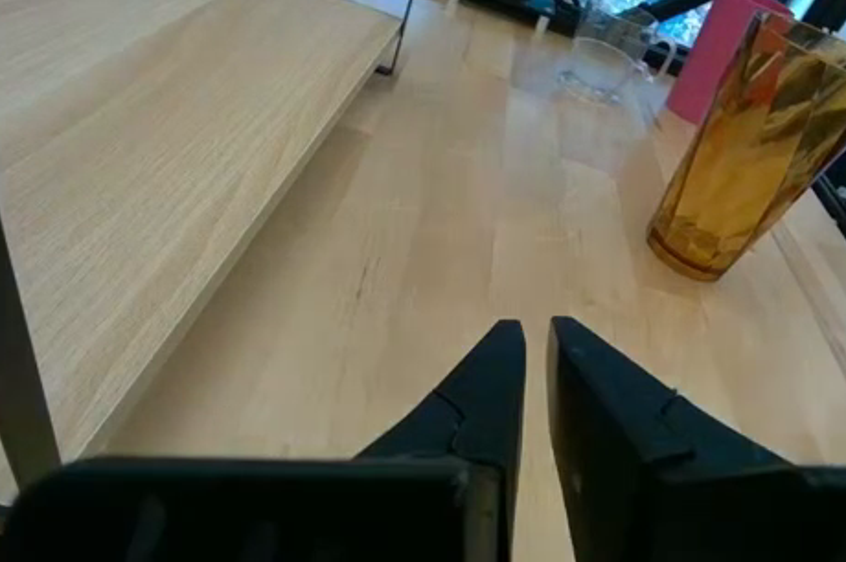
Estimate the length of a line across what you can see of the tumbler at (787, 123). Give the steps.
Real size: about 17.0 cm
Edge pixels: (700, 279), (835, 39)
Size in pixels = sqrt((835 - 700)^2 + (279 - 39)^2) = 275 px
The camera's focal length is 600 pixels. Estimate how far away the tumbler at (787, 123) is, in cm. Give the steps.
Depth = focal length * real size / size in pixels = 600 * 17.0 / 275 = 37.1 cm
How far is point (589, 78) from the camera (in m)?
0.62
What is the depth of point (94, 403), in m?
0.17
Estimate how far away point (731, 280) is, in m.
0.42
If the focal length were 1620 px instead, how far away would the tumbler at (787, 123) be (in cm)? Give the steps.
Depth = focal length * real size / size in pixels = 1620 * 17.0 / 275 = 100.1 cm
